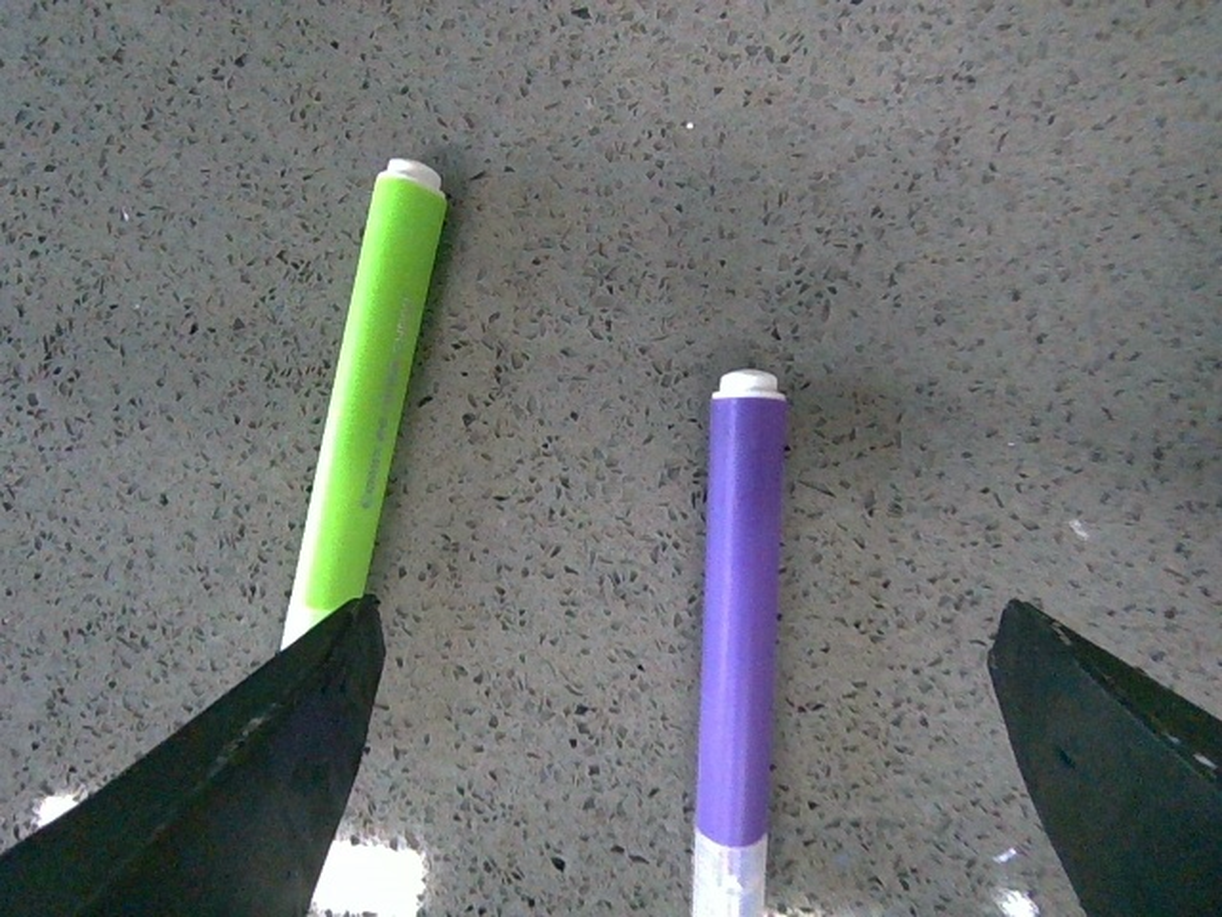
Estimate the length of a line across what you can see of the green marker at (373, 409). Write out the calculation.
Physical size ≈ 1.4 cm
Edge pixels: (331, 400), (400, 415)
Apparent size = √((400 − 331)² + (415 − 400)²) = 71 px
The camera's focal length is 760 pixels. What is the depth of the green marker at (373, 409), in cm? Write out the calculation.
Distance from the camera = focal length × physical size ÷ apparent size = 760 × 1.4 ÷ 71 = 15.0 cm
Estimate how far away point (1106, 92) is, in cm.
16.5
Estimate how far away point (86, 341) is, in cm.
17.9
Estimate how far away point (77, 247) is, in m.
0.180
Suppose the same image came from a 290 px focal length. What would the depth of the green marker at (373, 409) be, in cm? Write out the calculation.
Distance from the camera = focal length × physical size ÷ apparent size = 290 × 1.4 ÷ 71 = 5.7 cm
